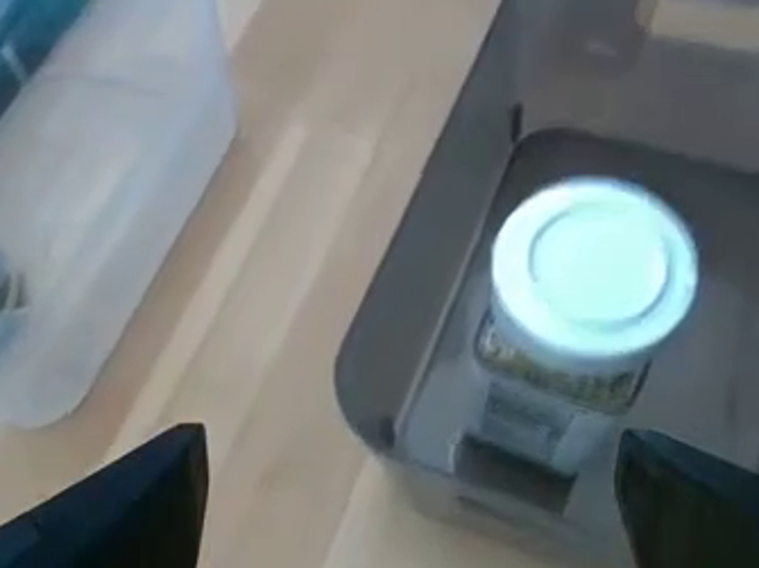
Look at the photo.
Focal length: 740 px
Query: Measure the width of the white-lidded jar at (597, 259) from the image. Report lengths in metres. Number only.
Result: 0.038
Query: How far from the camera would you say the white-lidded jar at (597, 259) is in metres? Number only.
Result: 0.166
